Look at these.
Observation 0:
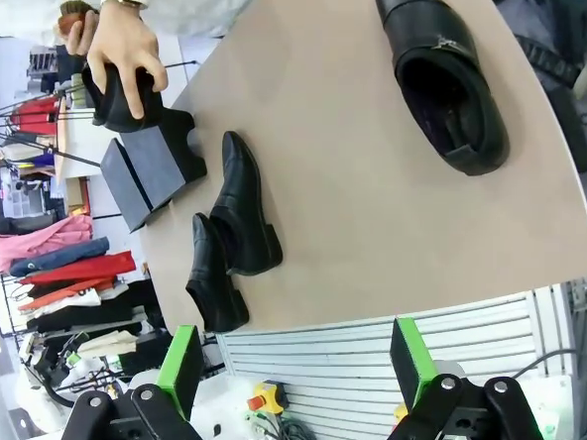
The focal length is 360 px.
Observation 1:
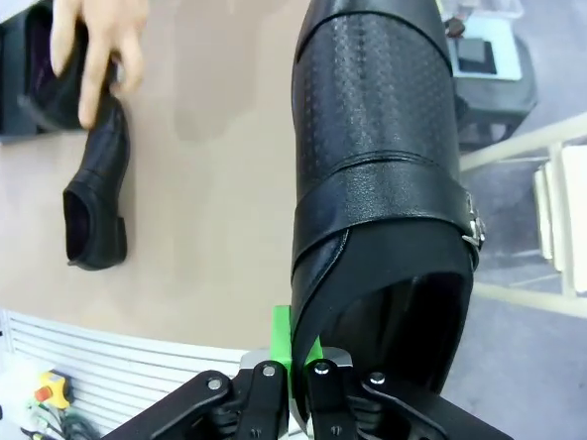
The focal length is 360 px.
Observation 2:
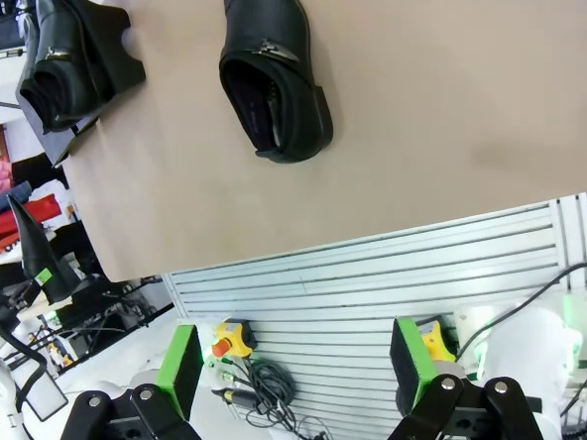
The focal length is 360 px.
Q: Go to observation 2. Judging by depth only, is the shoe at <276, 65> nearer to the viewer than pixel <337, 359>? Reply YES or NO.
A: YES
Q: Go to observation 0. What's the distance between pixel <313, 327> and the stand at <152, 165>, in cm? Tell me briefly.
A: About 54.6cm, straight-line.
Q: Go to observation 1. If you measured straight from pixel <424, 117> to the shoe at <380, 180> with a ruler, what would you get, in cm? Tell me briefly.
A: 3.4cm
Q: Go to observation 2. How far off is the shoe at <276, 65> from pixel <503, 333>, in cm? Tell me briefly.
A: 48.2cm
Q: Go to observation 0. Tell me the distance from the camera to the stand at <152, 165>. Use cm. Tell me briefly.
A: I'd estimate 82.2cm.
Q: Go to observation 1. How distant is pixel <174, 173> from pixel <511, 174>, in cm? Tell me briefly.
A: They're about 125.9cm apart.
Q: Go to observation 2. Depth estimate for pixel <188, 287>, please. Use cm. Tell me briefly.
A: Around 97.5cm.
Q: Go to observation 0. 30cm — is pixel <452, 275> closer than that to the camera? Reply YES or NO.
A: NO
